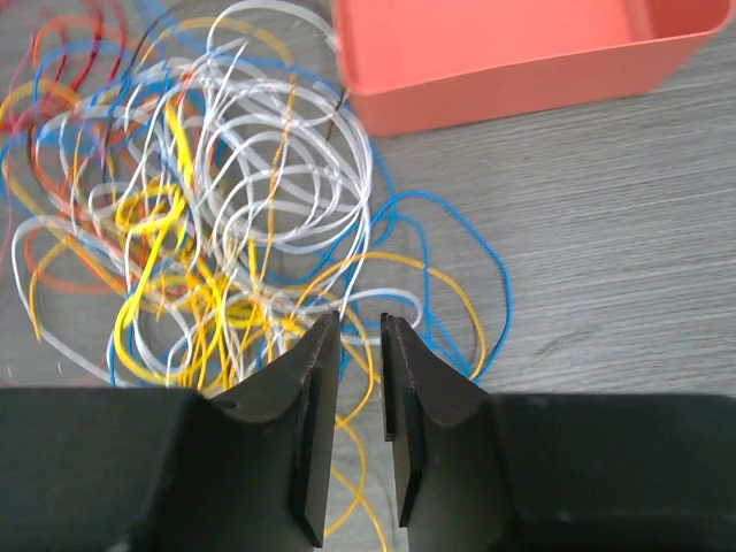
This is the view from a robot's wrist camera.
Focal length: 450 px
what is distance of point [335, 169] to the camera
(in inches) 11 in
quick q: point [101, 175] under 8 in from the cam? No
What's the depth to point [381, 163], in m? 0.27 m
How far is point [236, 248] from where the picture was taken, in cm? 26 cm
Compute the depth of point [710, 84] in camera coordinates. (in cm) 26 cm
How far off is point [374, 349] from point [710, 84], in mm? 247 mm
